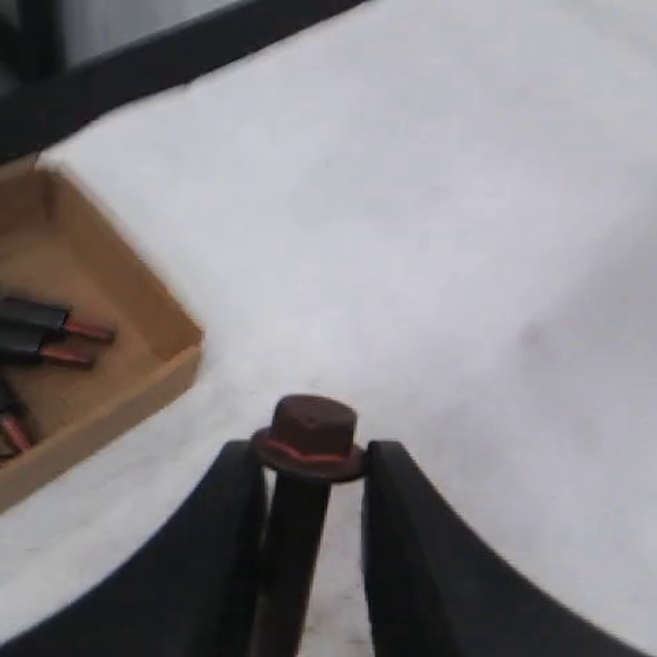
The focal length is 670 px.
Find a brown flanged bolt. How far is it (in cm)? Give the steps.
Position in the image: (312, 452)
Endpoints: (307, 396), (307, 607)
Size in the image = 607 - 396 = 211 px
True size ≈ 3.5 cm
Distance = focal length · true size / size in the image = 670 · 3.5 / 211 = 11.1 cm
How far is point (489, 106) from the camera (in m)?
0.522
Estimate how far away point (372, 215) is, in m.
0.447
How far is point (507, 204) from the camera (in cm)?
46.8
